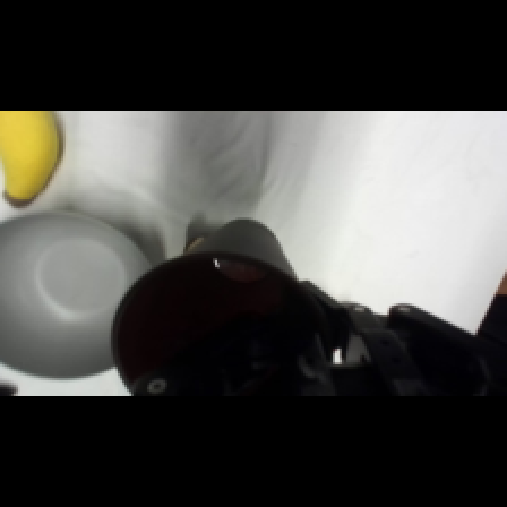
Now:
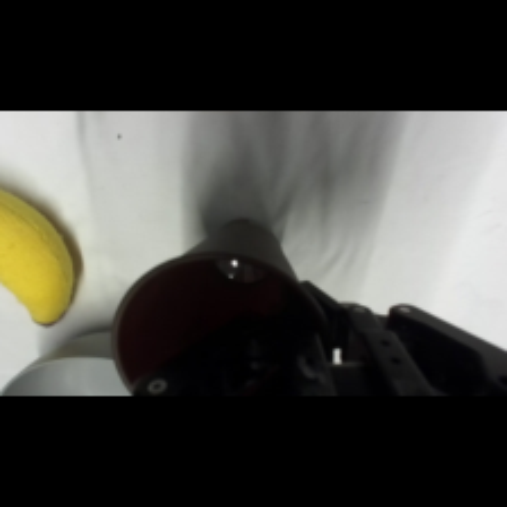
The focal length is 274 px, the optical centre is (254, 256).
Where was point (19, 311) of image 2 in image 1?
out of view
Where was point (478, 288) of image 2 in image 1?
[361, 225]
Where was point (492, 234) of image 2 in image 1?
[369, 185]
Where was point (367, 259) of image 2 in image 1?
[292, 190]
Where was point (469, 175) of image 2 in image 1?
[356, 141]
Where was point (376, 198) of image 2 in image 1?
[301, 144]
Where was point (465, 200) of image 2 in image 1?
[354, 157]
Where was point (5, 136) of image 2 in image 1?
out of view
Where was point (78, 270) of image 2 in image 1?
[57, 157]
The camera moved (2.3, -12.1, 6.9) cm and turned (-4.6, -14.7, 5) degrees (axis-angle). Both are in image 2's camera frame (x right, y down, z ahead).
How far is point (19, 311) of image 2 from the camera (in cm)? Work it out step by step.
Same point in image 1: out of view, so can't triangulate
Depth ≈ 25.4 cm
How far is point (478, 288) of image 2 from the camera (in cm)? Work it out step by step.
Same point in image 1: (361, 225)
Lens distortion: small
Without the rotation = (361, 225) rotated by (4.6, 14.7, -5) degrees = (451, 182)
Shift in y = 182 - 288 = -106 px
Pixels from centre = 182 - 256 = -74 px
Depth = (focal length · move down - pixels from centre · move ahead) / shift = (274 · (-12.1) - (-74) · 6.9) / (-106) = (-3315.4 - (-510.6)) / (-106) = -2804.8 / (-106) = 26.5 cm
